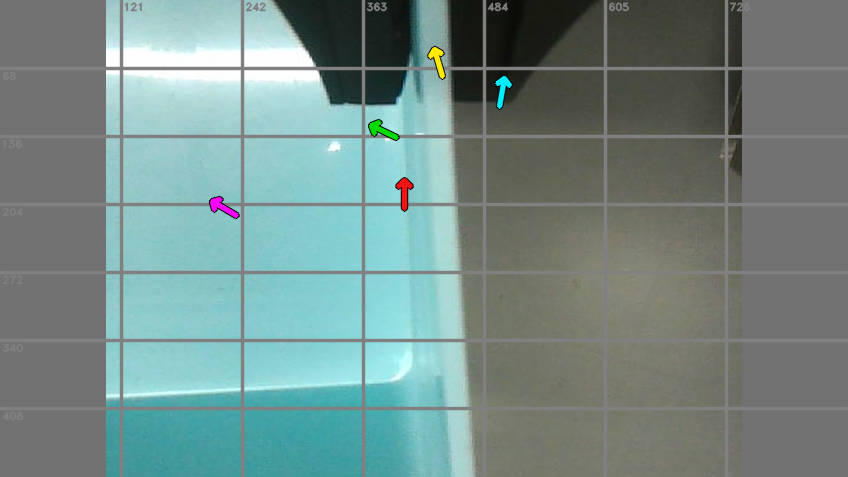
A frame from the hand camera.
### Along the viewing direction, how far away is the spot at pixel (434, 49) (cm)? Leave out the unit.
8.5

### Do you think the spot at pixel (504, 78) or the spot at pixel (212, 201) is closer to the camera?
spot at pixel (504, 78)

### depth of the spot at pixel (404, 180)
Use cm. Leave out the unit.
20.3

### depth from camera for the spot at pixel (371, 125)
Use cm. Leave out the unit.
19.8

